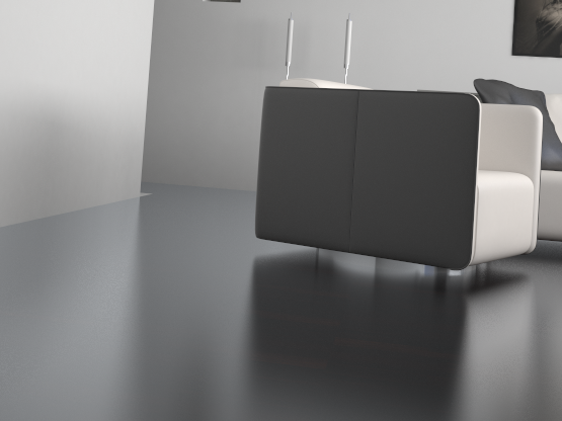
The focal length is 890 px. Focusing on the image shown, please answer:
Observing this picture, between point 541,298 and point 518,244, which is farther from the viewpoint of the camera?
point 518,244

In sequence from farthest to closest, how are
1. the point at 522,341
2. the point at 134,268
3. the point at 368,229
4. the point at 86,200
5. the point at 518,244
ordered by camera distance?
the point at 86,200, the point at 518,244, the point at 368,229, the point at 134,268, the point at 522,341

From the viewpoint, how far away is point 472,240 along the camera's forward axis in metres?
3.15

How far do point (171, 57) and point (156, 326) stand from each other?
515 cm

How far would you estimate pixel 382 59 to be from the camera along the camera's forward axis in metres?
6.84

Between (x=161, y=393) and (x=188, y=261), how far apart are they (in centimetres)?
156

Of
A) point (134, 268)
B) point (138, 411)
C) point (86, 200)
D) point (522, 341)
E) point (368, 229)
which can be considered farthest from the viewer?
point (86, 200)

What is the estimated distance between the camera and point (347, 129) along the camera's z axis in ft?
11.1

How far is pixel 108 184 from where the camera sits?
16.6 ft

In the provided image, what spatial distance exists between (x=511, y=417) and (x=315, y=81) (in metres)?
2.06

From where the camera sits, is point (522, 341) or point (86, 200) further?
point (86, 200)

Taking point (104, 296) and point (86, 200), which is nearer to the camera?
point (104, 296)

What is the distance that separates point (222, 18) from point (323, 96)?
376cm

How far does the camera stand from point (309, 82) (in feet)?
11.6

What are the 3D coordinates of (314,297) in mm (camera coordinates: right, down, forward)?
(96, 251, 2716)

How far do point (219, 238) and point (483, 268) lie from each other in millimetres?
1097

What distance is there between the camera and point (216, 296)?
260 cm

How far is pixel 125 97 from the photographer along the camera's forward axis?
5201mm

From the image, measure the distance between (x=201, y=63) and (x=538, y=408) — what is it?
5575 millimetres

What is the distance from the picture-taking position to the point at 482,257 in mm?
3267

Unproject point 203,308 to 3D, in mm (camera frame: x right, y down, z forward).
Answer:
(-208, 256, 2412)

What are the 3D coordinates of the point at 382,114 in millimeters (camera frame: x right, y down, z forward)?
(371, -352, 3299)

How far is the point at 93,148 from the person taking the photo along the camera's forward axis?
474 cm
